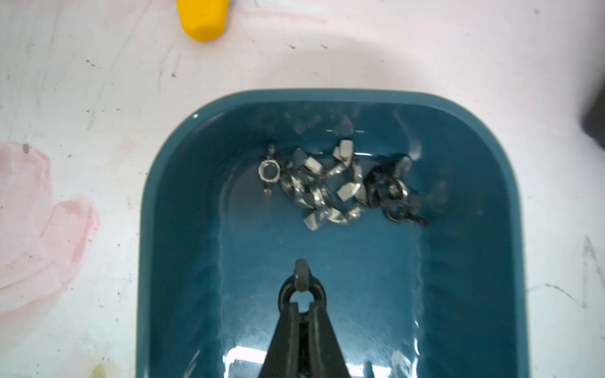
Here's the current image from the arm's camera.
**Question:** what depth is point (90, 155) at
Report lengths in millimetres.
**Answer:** I'd say 159 millimetres.

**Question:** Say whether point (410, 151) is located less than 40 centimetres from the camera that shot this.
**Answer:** yes

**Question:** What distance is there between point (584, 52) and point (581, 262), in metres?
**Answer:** Best guess: 0.152 metres.

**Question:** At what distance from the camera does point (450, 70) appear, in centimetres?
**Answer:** The camera is 17.5 centimetres from point (450, 70).

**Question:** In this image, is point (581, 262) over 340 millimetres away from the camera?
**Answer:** no

